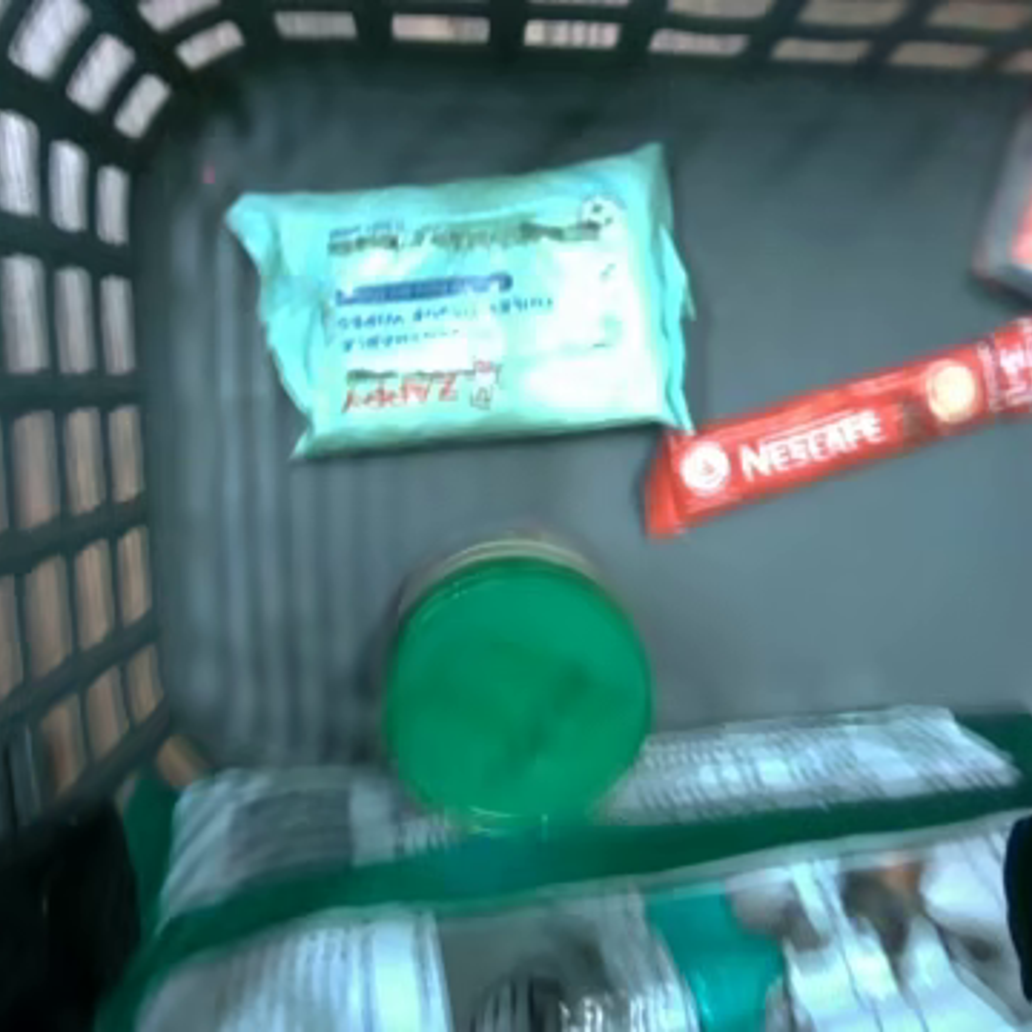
Side to side, the width of the wipes packet at (471, 302) is about 7.1 centimeters.
The span of the wipes packet at (471, 302) along its longest direction is 12.1 centimeters.
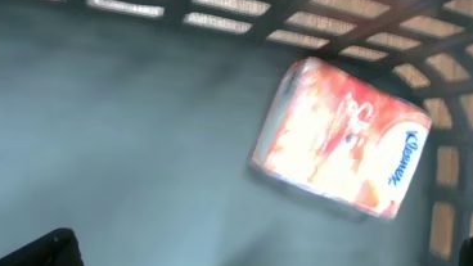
Side to side, the width of the red packet at (343, 135) is about 7.4 centimeters.
